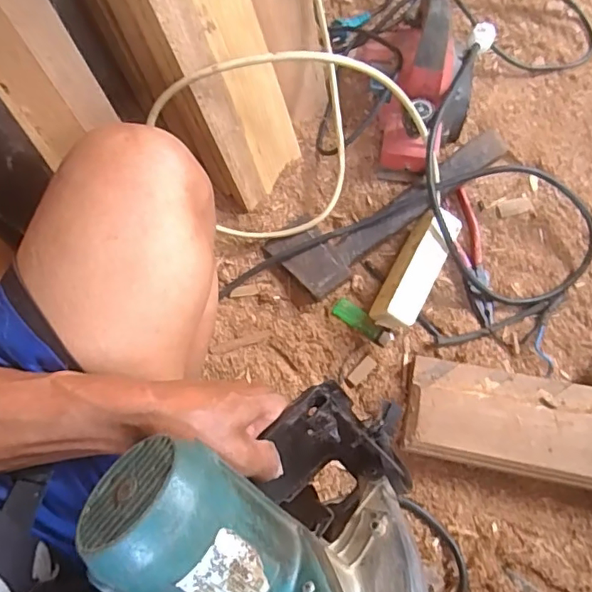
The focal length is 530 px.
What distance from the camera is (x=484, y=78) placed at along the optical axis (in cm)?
82.1

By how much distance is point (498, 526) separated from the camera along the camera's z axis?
0.627 metres

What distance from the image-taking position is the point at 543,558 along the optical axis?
24.34 inches

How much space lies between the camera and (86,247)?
1.237 feet

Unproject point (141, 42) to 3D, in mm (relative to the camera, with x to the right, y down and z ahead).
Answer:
(-176, -289, 607)

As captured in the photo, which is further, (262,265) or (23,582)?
(262,265)

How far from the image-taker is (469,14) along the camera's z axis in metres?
0.847

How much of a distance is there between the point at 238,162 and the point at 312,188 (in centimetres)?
12.6

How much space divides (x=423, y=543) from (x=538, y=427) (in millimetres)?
190

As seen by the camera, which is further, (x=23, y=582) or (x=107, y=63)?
(x=107, y=63)

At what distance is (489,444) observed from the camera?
0.609m

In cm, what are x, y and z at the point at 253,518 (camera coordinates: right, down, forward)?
(-2.4, 12.6, 30.2)

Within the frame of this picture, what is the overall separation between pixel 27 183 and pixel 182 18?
228 millimetres

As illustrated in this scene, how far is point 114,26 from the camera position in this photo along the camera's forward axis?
2.146 feet

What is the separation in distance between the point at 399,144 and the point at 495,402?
0.363 metres

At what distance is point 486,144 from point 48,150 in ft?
1.775

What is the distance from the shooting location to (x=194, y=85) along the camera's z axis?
0.578 metres

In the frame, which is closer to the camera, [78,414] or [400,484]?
[78,414]

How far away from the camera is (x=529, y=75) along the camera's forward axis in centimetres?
82.4

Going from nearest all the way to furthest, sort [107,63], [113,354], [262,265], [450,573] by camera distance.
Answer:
[113,354] < [450,573] < [262,265] < [107,63]

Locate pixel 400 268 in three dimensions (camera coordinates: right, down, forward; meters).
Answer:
(0.132, -0.035, 0.674)

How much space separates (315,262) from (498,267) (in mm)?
251

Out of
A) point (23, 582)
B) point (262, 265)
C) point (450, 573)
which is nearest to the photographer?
point (23, 582)
